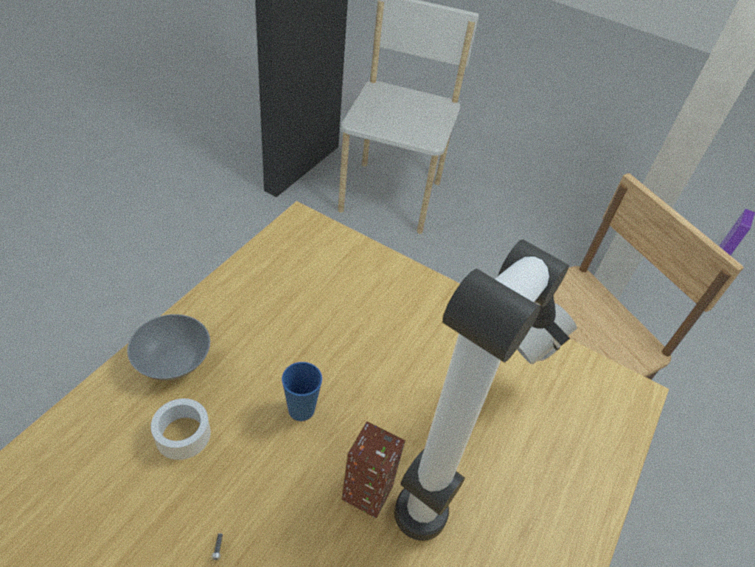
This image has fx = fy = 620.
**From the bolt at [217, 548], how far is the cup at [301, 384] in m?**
0.33m

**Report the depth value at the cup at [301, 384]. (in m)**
1.22m

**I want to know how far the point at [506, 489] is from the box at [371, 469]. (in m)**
0.32m

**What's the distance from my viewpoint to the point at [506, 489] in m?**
1.17m

